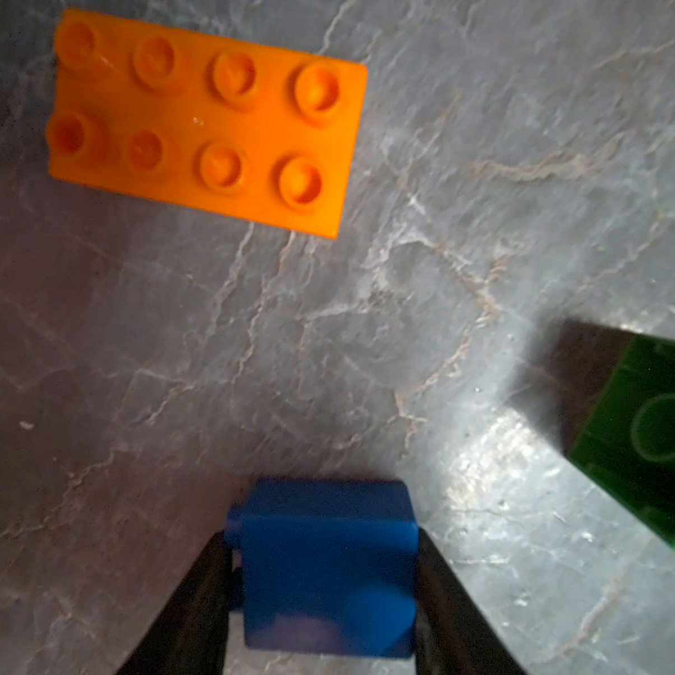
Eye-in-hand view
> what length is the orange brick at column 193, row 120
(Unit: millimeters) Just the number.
63
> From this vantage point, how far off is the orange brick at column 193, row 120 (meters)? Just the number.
0.078
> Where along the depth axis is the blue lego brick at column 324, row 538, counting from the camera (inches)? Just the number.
3.2
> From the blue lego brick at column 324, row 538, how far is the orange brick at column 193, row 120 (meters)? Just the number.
0.086
